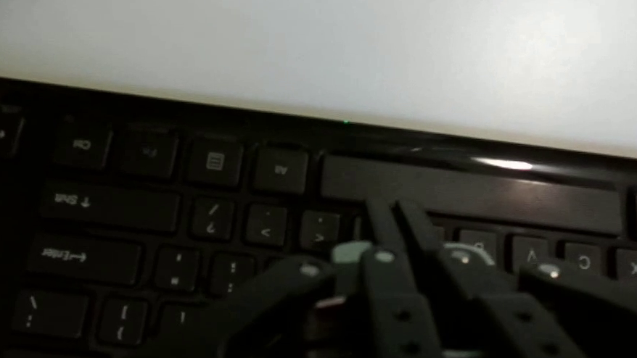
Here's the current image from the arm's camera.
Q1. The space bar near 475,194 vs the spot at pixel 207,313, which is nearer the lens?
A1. The spot at pixel 207,313 is nearer the lens.

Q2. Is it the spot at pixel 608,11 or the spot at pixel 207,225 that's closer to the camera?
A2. The spot at pixel 207,225, by the look of it.

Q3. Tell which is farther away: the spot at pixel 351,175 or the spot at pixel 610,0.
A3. Looks like the spot at pixel 610,0.

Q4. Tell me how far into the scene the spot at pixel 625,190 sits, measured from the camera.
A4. Approximately 206 mm.

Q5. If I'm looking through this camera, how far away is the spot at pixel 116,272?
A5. Approximately 177 mm.

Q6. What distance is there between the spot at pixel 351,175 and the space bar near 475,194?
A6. Looks like 46 mm.

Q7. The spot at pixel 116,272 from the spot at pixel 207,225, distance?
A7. About 34 mm, straight-line.

